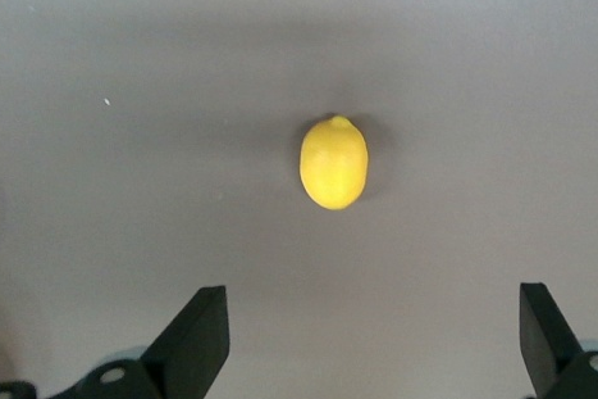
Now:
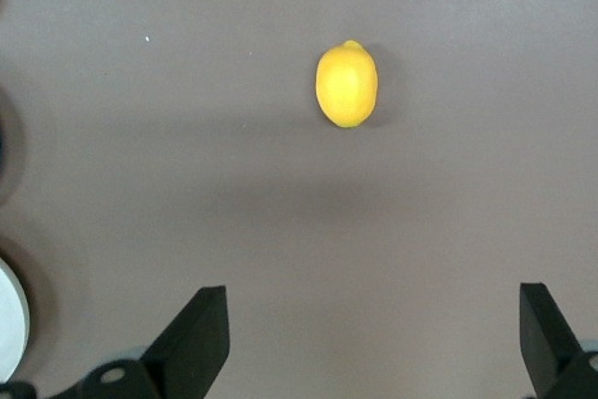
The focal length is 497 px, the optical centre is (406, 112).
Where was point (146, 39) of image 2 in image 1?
[106, 101]
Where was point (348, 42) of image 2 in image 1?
[337, 119]
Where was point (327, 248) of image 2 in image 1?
[309, 320]
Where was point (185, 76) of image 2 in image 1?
[152, 143]
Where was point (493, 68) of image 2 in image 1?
[493, 144]
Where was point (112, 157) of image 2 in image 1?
[71, 225]
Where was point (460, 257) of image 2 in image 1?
[448, 329]
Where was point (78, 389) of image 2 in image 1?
on the gripper
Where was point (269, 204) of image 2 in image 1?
[247, 276]
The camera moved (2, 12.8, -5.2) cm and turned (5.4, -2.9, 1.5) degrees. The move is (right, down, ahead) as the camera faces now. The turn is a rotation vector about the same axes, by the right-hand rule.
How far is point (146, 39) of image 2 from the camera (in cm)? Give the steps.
Same point in image 1: (106, 101)
Lens distortion: small
With the camera's turn undone = (106, 101) rotated by (-5.4, 2.9, -1.5) degrees = (139, 155)
Parallax in y = 155 - 39 = 116 px
Pixels from centre = 155 - 112 = 43 px
Depth = (focal length * move down - pixels from centre * move ahead) / parallax = (497 * 12.8 - 43 * (-5.2)) / 116 = (6361.6 - (-223.6)) / 116 = 6585.2 / 116 = 56.8 cm
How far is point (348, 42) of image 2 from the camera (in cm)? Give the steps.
Same point in image 1: (337, 119)
Lens distortion: small
With the camera's turn undone = (337, 119) rotated by (-5.4, 2.9, -1.5) degrees = (363, 167)
Parallax in y = 167 - 42 = 125 px
Pixels from centre = 167 - 112 = 55 px
Depth = (focal length * move down - pixels from centre * move ahead) / parallax = (497 * 12.8 - 55 * (-5.2)) / 125 = (6361.6 - (-286)) / 125 = 6647.6 / 125 = 53.2 cm
